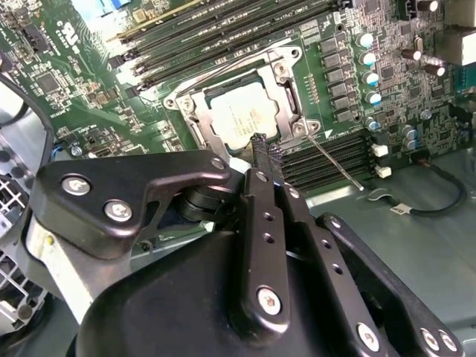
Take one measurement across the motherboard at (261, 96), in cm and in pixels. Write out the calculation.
Actual span ~ 31.5 cm
Edge pixels: (32, 96), (467, 96)
Apparent span = 467 - 32 = 435 px
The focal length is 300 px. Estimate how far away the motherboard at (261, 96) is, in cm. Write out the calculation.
Depth = focal length * actual span / apparent span = 300 * 31.5 / 435 = 21.7 cm
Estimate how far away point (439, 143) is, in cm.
23.3
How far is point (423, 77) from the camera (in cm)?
20.7
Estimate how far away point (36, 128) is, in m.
0.238
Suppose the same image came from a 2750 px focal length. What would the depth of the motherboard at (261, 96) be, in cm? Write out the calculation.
Depth = focal length * actual span / apparent span = 2750 * 31.5 / 435 = 199.1 cm
